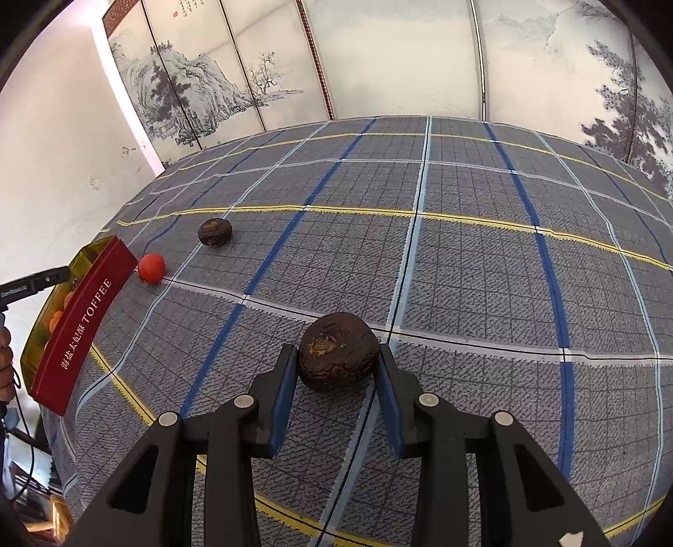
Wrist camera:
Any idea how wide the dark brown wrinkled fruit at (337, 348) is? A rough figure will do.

roughly 3 centimeters

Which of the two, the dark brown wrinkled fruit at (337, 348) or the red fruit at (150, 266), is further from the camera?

The farther one is the red fruit.

